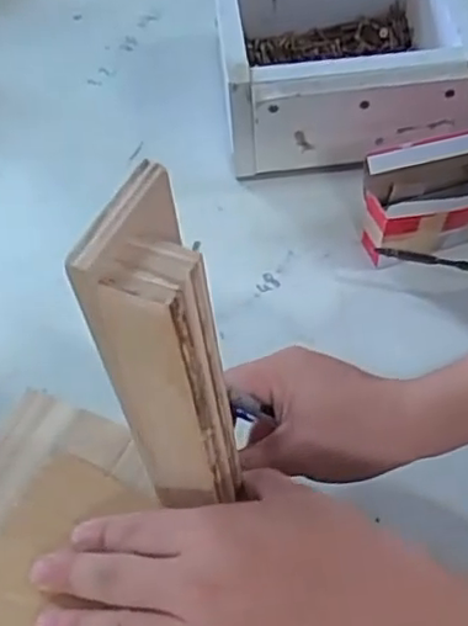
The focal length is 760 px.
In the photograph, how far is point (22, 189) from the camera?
0.631 metres

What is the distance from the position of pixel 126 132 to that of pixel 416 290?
0.294 metres

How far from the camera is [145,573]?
306mm

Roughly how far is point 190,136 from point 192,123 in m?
0.014

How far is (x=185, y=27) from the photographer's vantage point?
2.433 feet

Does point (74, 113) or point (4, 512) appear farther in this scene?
point (74, 113)

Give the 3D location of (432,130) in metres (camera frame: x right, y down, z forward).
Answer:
(0.160, -0.146, 0.605)

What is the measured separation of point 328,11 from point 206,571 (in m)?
0.574

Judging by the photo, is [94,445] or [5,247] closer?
[94,445]

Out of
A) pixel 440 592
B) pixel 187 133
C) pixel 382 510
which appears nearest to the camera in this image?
pixel 440 592

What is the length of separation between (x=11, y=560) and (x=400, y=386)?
20.9 centimetres

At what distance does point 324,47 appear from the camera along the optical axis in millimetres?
705

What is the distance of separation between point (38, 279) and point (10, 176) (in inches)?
4.50

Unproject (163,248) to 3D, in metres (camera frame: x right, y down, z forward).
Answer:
(-0.022, -0.020, 0.233)

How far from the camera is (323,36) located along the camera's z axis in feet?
2.335

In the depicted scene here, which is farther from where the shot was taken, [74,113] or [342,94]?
[74,113]

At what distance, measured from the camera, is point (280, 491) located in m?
0.332

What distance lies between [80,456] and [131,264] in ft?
0.582

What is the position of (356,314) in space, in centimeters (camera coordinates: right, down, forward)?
(9.0, 0.1, 55.0)

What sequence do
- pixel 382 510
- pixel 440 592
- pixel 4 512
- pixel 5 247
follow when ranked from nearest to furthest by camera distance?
pixel 440 592, pixel 4 512, pixel 382 510, pixel 5 247

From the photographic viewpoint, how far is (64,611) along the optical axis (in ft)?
1.053

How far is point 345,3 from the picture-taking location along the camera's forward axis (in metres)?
0.702

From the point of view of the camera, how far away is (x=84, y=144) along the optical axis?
0.663 metres
